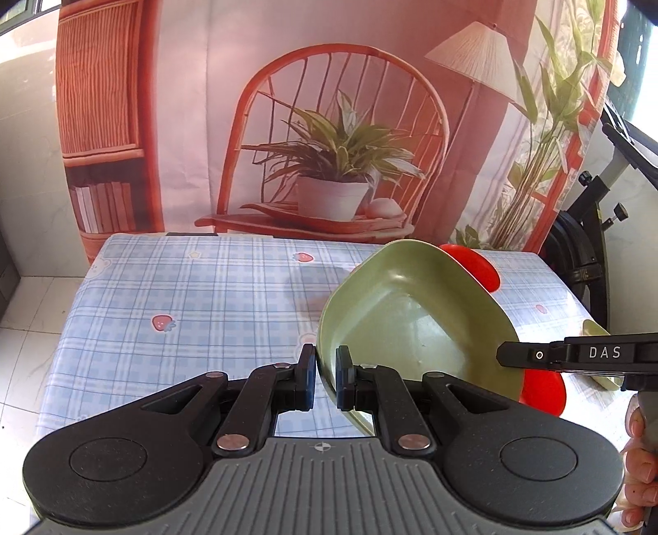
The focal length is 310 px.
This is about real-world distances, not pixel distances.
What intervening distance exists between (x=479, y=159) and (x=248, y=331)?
583mm

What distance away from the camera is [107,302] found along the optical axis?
0.324 m

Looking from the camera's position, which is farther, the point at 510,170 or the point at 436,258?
the point at 510,170

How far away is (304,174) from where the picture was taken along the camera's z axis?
1.738 feet

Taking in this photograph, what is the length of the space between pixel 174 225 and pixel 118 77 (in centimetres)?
30.2

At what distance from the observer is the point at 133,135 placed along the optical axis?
1.312ft

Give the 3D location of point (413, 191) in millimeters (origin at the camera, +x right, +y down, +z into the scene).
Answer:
(191, -181, 610)

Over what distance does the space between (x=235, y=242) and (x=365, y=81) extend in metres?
0.339

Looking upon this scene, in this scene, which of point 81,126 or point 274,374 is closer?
point 274,374

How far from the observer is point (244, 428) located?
6.4 cm

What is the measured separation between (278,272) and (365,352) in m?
0.268

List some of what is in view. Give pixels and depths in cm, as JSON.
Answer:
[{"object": "exercise bike", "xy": [583, 230], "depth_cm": 71.4}, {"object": "table", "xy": [185, 296], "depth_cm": 36.1}, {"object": "green plate", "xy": [415, 317], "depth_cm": 20.6}]

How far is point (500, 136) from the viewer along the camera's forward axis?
535mm

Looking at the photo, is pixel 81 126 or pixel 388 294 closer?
pixel 388 294

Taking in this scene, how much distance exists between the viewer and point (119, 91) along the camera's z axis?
1.118 ft

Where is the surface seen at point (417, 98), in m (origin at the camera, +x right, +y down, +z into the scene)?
(0.168, -0.316, 0.460)

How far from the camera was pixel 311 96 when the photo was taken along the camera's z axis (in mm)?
432

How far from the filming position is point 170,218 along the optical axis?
1.711ft
